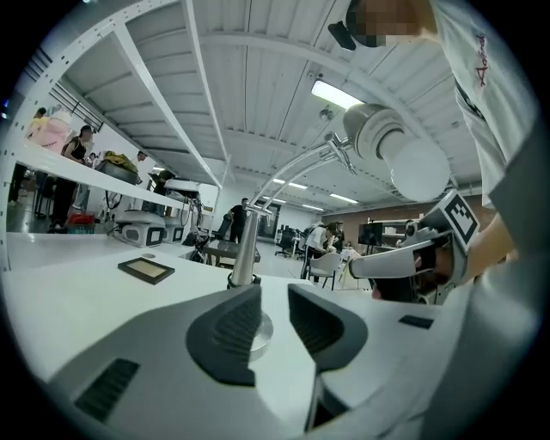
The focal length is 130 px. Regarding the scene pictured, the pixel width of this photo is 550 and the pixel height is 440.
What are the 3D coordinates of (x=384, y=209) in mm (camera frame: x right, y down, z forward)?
(4002, -298, 3829)

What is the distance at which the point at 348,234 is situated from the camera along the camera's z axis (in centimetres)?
468.2

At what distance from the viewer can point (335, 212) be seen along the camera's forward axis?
16.417ft

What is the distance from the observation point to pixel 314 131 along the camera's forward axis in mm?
1850

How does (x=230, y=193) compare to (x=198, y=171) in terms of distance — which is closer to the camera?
(x=198, y=171)

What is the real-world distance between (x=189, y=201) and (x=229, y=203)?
411.1cm

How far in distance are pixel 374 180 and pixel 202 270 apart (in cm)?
417.6

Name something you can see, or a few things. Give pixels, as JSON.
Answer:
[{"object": "white globe bulb", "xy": [404, 155]}]

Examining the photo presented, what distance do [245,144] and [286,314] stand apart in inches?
134.82

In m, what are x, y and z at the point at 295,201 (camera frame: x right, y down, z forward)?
(0.804, -0.588, 4.684)

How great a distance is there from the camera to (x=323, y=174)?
11.821ft

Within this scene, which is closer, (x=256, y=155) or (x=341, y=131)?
(x=341, y=131)

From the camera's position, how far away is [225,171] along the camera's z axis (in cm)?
185.7

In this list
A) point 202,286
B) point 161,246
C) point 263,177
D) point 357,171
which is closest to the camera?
point 202,286

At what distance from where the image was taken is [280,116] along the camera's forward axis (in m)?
1.905

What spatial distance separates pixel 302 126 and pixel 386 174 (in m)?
2.544

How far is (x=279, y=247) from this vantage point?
198.44 inches

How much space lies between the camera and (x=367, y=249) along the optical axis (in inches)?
146.25
